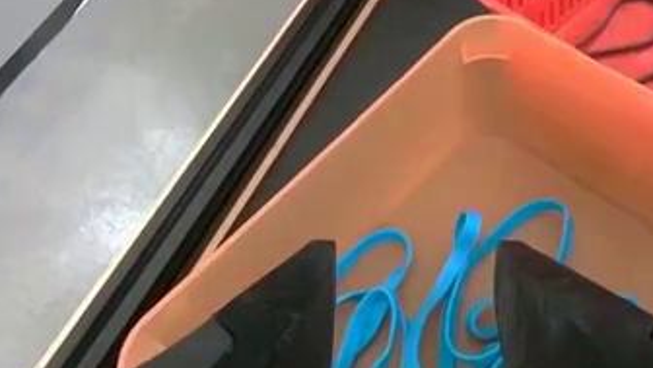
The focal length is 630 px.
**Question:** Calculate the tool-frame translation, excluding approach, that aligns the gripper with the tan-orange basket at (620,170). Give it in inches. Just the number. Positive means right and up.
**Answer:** (3.5, -1.3)

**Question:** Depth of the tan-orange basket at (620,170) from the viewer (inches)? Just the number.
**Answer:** 9.6

